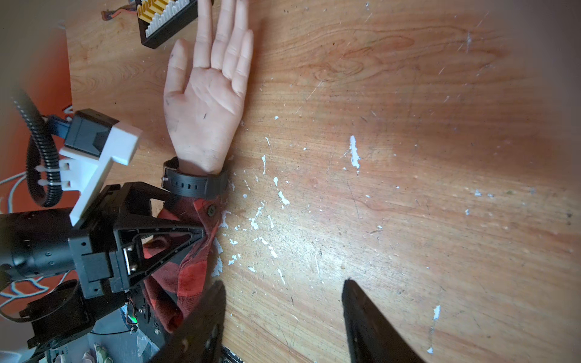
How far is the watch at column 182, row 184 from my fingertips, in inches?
6.7 inches.

